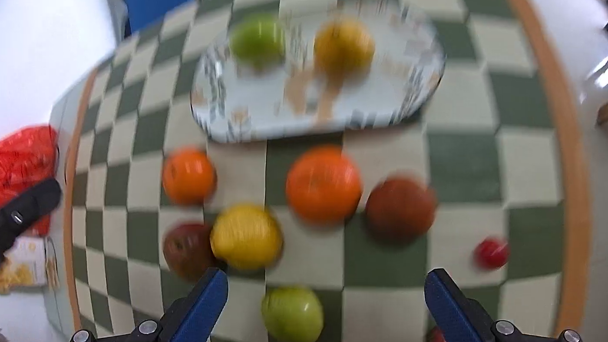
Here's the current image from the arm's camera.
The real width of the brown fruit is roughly 5.4 centimetres.
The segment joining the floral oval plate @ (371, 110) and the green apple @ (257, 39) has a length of 13.7 centimetres.
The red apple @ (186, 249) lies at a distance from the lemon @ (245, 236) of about 7.1 centimetres.
